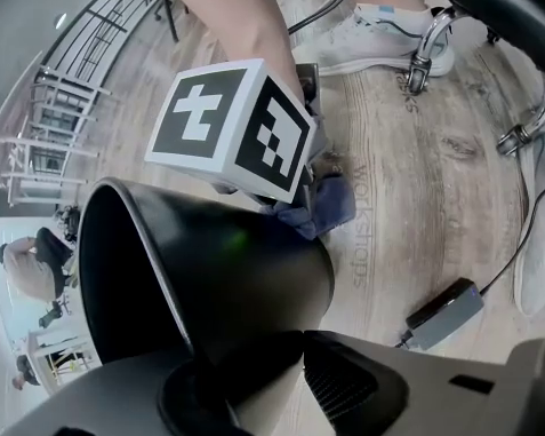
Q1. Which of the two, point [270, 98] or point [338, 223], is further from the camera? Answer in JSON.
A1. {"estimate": "point [338, 223]"}

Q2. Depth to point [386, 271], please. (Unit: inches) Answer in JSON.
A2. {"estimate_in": 8.6}

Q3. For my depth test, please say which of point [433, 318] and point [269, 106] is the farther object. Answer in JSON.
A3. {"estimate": "point [433, 318]"}

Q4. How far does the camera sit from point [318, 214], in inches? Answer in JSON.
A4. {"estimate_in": 9.1}

